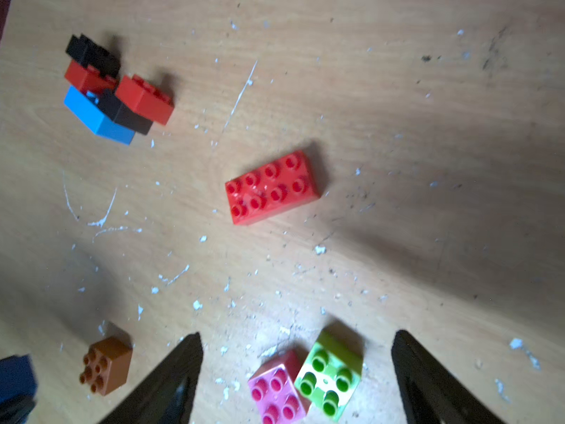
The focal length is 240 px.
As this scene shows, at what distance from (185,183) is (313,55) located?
147 mm

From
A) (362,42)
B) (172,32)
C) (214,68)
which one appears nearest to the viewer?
(362,42)

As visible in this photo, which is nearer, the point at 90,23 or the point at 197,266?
the point at 197,266

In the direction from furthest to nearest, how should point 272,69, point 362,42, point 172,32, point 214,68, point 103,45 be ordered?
1. point 103,45
2. point 172,32
3. point 214,68
4. point 272,69
5. point 362,42

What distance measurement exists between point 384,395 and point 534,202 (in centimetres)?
13.7

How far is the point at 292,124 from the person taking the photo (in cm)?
18.3

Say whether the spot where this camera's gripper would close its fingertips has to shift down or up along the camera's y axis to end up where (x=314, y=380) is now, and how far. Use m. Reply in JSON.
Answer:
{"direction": "down", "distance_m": 0.045}

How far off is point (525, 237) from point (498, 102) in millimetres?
75

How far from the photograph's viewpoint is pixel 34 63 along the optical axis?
0.33 m

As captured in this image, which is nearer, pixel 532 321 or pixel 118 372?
pixel 532 321

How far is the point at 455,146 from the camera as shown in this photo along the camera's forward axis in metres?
0.14

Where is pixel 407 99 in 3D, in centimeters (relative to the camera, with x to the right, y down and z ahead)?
(8.3, -6.9, 15.4)

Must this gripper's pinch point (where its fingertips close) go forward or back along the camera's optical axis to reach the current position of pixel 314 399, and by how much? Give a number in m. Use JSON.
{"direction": "forward", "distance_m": 0.048}

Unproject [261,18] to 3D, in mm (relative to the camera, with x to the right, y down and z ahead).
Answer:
(-17, -152, 200)

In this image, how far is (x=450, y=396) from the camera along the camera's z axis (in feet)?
0.21

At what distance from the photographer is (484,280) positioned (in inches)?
5.24

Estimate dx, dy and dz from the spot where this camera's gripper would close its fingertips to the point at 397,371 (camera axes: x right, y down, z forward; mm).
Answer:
(44, 11, 1)

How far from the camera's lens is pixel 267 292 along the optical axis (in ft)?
0.60

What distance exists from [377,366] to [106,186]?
0.965 feet

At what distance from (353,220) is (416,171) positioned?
0.05 metres

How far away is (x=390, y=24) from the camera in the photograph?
161 millimetres

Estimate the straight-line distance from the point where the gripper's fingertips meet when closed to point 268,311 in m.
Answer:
0.09

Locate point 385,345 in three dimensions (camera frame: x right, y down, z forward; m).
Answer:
(0.066, 0.079, 0.149)

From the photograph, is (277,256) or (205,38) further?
(205,38)

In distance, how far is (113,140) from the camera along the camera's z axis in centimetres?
23.5

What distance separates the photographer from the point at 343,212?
16.5 cm

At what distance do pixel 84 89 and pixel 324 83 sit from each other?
0.761 ft
